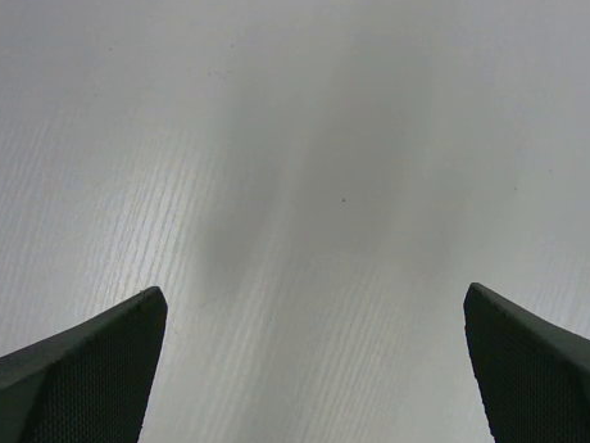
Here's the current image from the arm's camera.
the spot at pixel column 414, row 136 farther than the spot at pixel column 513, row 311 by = 18 centimetres.
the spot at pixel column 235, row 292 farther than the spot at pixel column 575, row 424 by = 20 centimetres.
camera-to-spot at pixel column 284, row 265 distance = 29 centimetres.
